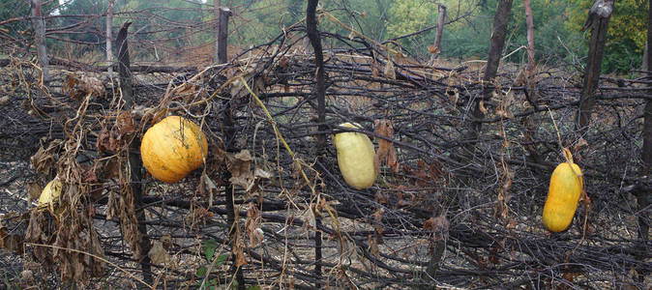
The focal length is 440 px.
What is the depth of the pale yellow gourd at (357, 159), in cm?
223.0
